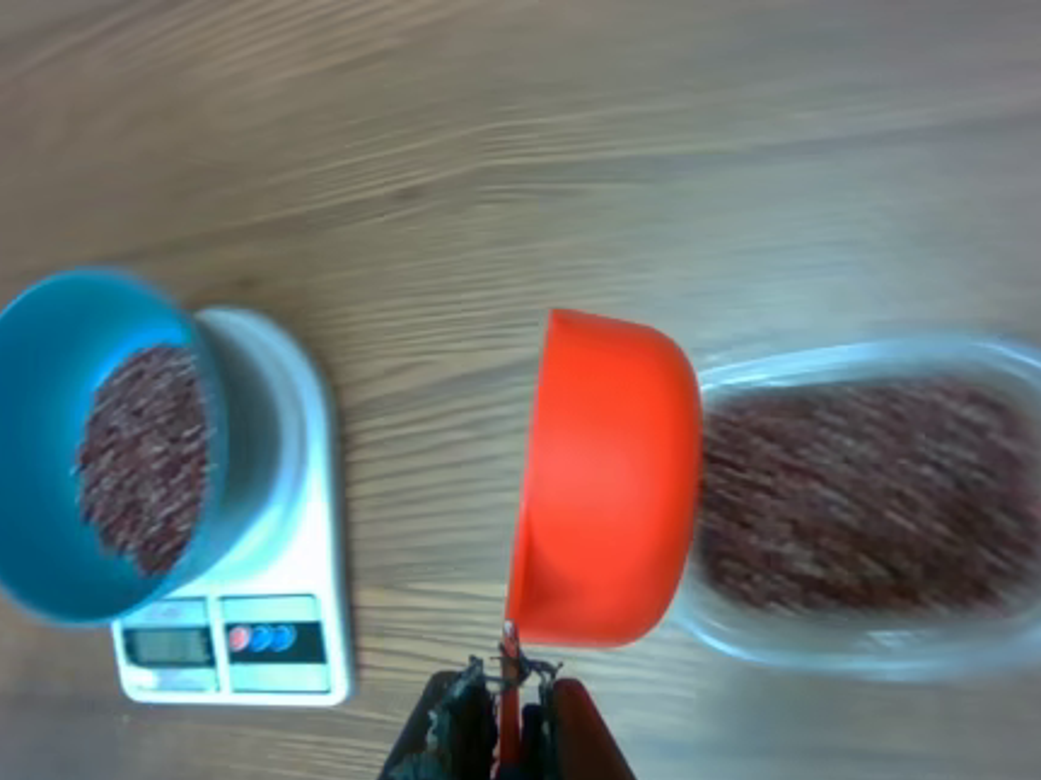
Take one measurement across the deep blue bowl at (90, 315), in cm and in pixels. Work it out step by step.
Real span ≈ 16.7 cm
Opposite edges: (90, 271), (90, 621)
Span in pixels = 621 - 271 = 350 px
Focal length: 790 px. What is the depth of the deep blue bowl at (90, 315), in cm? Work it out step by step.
Distance from the camera = focal length * real span / span in pixels = 790 * 16.7 / 350 = 37.7 cm
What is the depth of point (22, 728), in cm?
50.7
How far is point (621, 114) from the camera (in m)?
0.391
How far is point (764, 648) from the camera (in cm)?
35.9
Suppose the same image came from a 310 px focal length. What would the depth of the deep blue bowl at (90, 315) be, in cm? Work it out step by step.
Distance from the camera = focal length * real span / span in pixels = 310 * 16.7 / 350 = 14.8 cm
